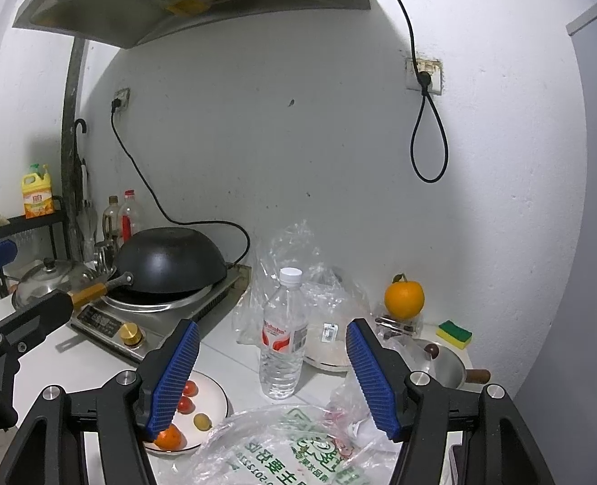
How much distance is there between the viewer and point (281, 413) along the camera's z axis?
0.352 meters

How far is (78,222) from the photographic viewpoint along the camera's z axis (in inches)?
35.76

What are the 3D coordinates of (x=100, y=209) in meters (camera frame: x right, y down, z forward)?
(-0.811, -0.144, 0.930)

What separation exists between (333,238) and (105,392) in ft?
2.182

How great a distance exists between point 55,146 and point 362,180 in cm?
123.6

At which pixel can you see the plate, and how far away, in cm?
(213, 392), 38.4 cm

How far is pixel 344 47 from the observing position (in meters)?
0.575

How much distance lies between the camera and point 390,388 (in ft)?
0.248

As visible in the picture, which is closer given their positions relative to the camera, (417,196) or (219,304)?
(417,196)

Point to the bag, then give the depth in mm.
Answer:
(299, 464), 292 mm

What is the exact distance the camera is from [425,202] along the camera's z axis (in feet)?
2.030

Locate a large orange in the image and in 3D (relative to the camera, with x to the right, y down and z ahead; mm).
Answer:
(404, 299), at (234, 123, 571)

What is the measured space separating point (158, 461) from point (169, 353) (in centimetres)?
33.4

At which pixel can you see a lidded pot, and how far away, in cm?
(439, 360), 43.2 cm

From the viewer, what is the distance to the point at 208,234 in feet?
2.624

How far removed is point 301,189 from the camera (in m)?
0.699

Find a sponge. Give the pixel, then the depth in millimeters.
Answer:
(454, 333), 597 millimeters

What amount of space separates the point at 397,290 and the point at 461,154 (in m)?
0.364

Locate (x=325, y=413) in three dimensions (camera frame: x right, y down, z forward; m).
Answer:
(0.044, 0.241, 0.341)

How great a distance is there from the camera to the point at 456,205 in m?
0.598

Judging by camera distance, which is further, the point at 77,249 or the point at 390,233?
the point at 77,249

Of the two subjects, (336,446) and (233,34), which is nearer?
(336,446)
